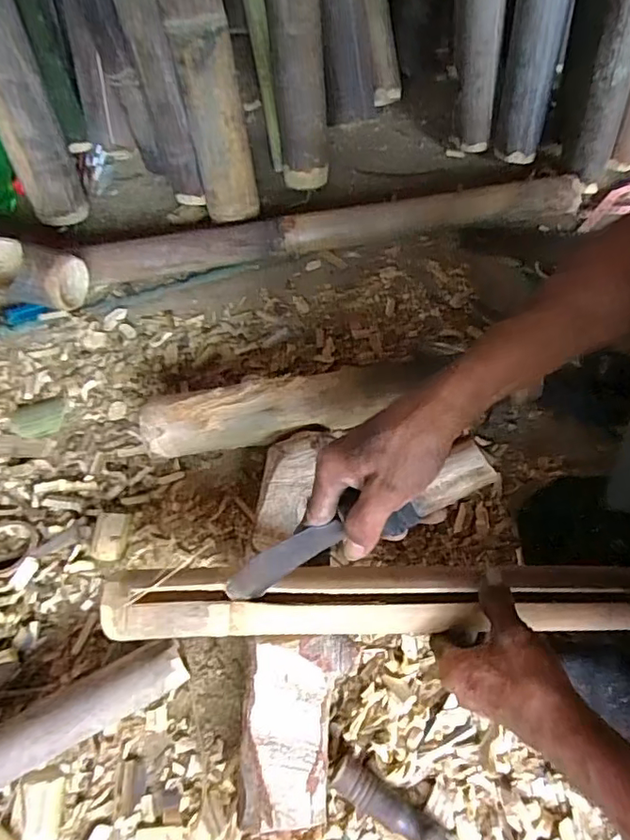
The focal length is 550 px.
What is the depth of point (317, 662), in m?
0.476
